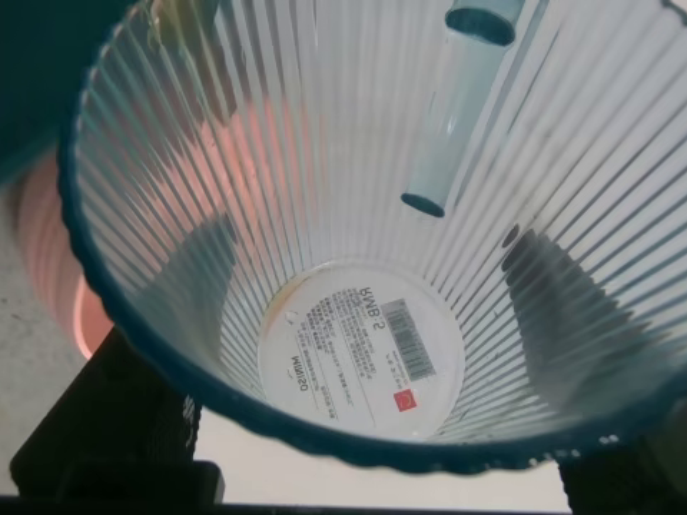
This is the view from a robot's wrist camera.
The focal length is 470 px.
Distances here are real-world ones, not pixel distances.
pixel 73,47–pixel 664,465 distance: 6.2 inches.
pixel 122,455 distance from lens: 2.7 inches.
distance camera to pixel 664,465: 2.8 inches.
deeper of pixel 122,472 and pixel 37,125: Pixel 37,125.
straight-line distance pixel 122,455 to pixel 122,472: 0.2 inches.
